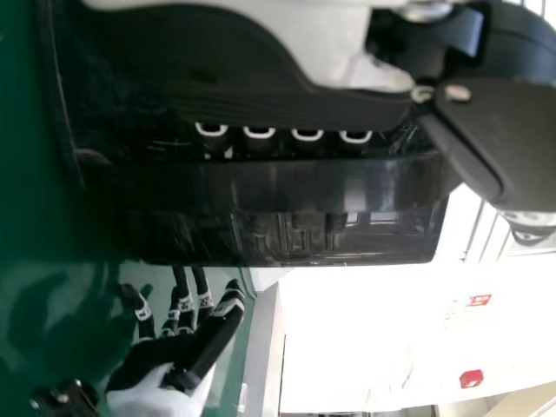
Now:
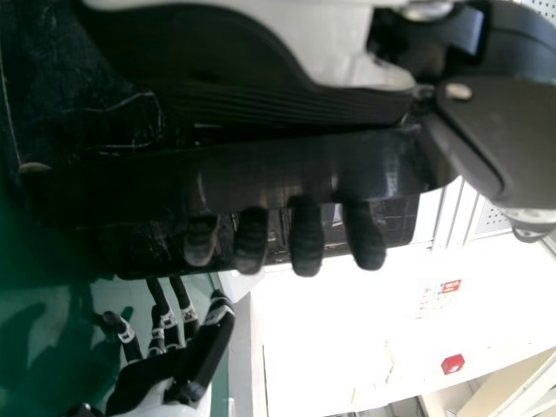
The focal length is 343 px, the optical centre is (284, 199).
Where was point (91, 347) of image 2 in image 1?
[108, 320]
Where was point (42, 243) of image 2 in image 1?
[70, 219]
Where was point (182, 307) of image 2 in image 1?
[199, 292]
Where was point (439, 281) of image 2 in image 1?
[468, 294]
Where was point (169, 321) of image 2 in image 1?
[186, 306]
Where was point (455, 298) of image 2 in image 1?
[483, 312]
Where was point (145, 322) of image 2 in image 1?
[164, 302]
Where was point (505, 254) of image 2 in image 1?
[538, 275]
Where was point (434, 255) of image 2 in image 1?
[466, 268]
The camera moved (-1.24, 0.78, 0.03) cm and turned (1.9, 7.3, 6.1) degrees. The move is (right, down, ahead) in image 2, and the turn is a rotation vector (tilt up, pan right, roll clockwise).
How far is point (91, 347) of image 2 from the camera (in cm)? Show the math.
Match in image 1: (108, 320)
Lens distortion: too large to triangulate
Estimated depth ~ 21.1 cm
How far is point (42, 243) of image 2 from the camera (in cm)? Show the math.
Match in image 1: (70, 219)
Lens distortion: too large to triangulate
Estimated depth ~ 17.3 cm
